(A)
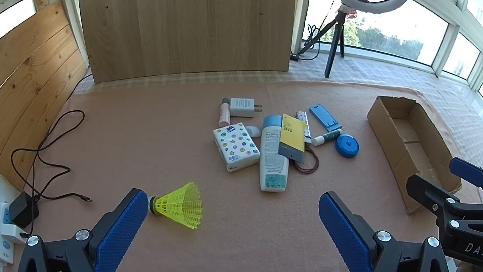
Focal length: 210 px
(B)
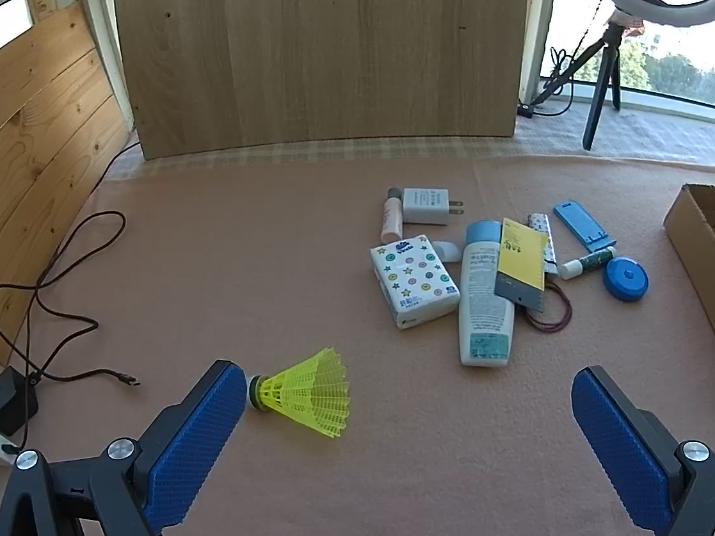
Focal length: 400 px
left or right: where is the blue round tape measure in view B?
right
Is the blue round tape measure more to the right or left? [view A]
right
